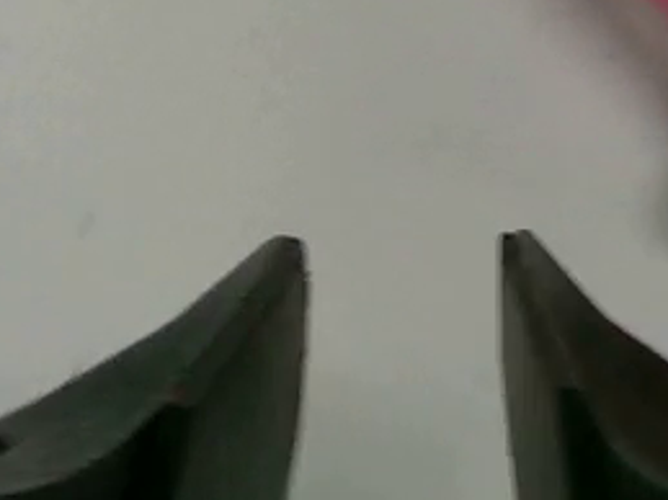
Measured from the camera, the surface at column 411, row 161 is 12 in away.
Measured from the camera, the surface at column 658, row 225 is 11 in away.
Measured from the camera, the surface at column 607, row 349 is 4 in away.
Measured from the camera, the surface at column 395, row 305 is 12 in away.
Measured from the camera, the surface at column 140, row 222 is 13 in away.
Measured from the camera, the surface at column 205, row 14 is 12 in away.
